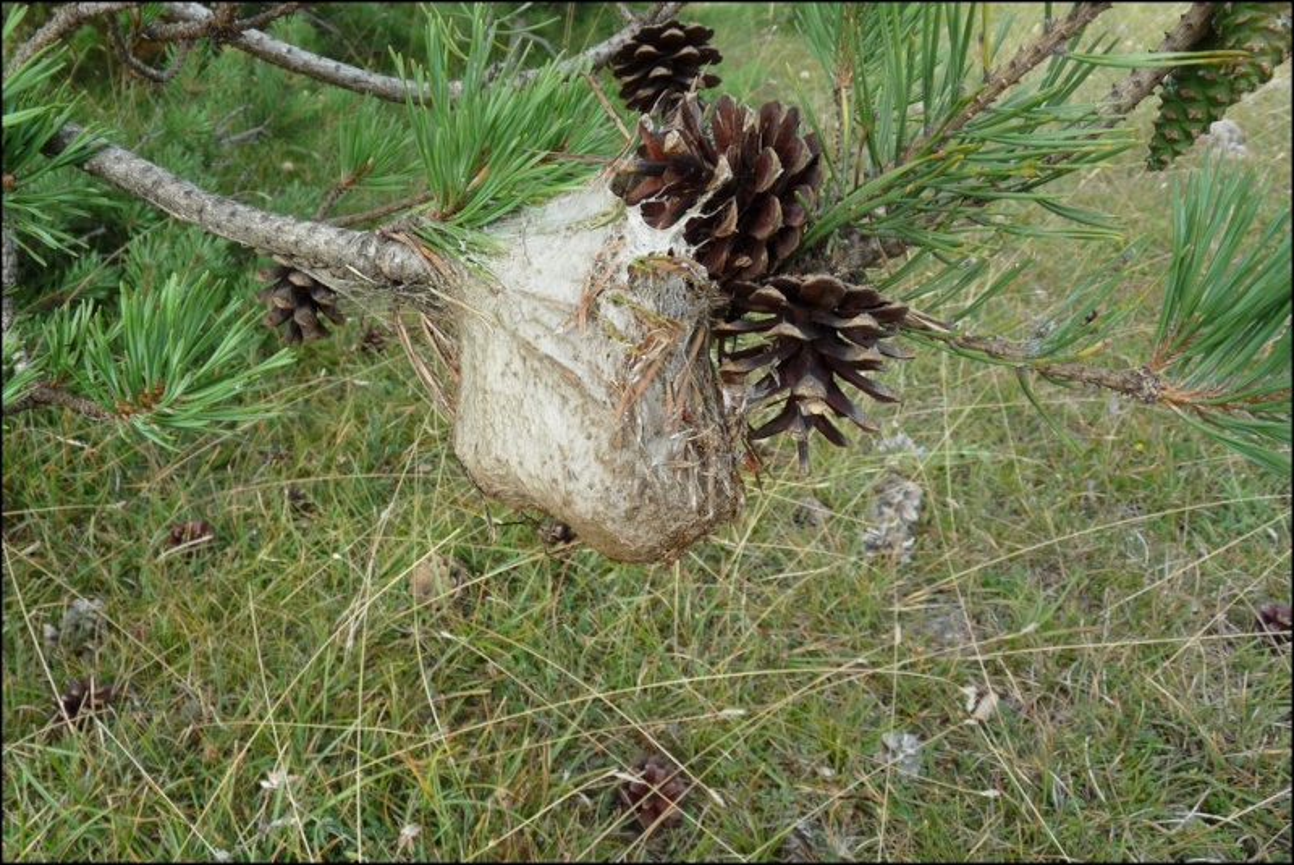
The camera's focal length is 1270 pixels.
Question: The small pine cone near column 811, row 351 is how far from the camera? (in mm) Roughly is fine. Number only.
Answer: 385

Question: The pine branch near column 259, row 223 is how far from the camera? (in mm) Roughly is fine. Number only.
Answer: 434

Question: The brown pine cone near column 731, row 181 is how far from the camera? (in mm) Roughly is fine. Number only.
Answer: 372

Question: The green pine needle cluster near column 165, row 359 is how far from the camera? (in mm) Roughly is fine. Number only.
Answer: 417

